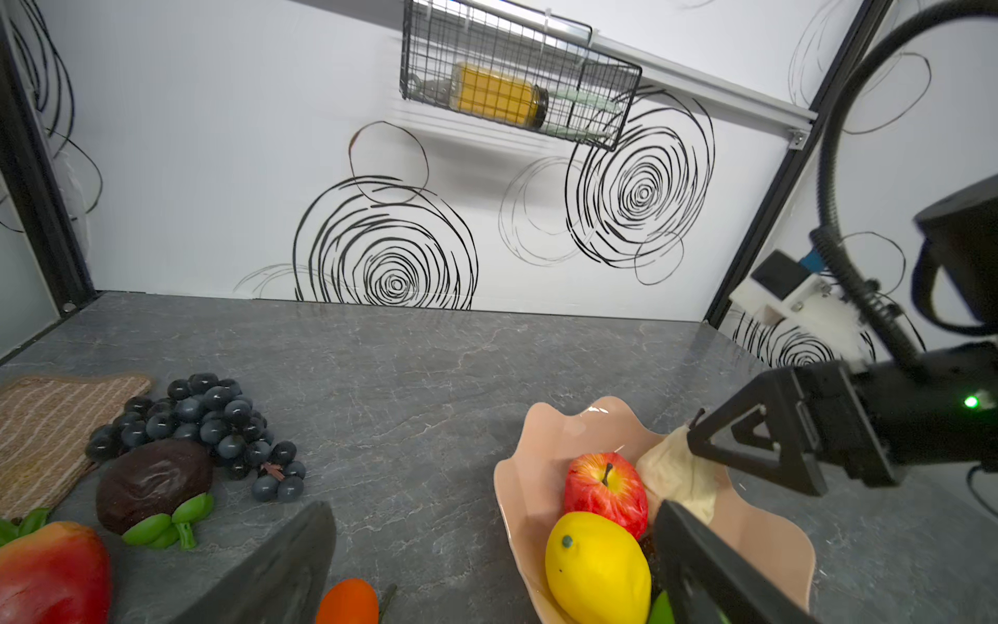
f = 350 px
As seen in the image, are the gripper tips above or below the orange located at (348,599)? Above.
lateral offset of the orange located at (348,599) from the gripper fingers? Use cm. Left 8.9 cm.
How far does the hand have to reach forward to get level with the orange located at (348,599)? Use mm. 58 mm.
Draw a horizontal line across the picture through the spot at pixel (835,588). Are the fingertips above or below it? Above.
